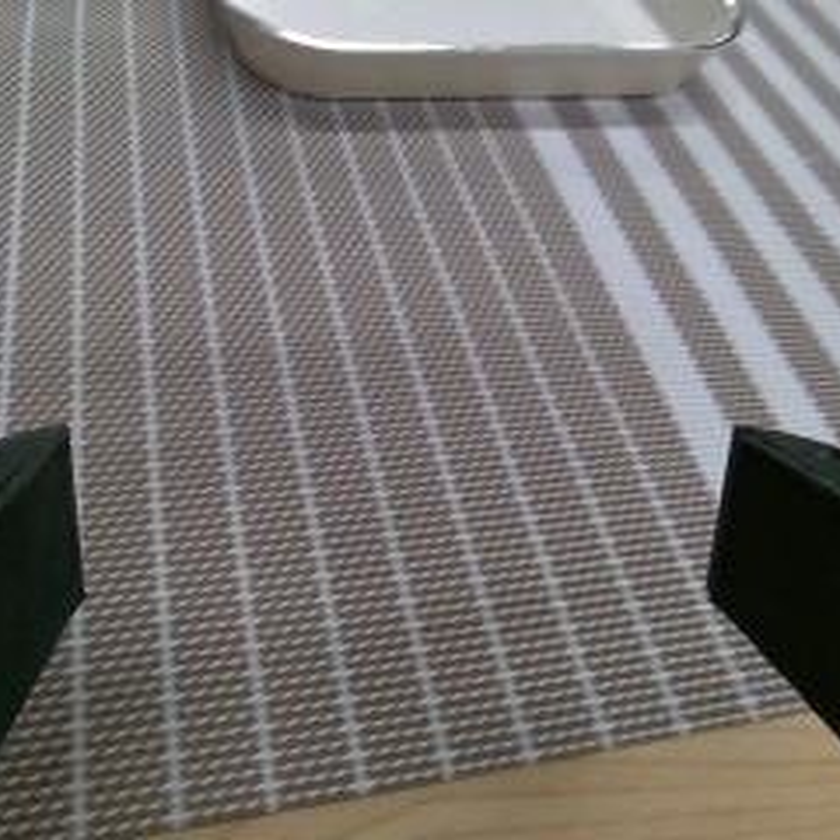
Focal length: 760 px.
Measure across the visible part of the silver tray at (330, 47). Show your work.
True size ≈ 12.8 cm
Opposite edges: (239, 49), (715, 49)
Size in pixels = 715 - 239 = 476 px
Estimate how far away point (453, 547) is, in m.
0.129
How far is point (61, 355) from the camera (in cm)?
14.2
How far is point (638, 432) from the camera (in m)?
0.148
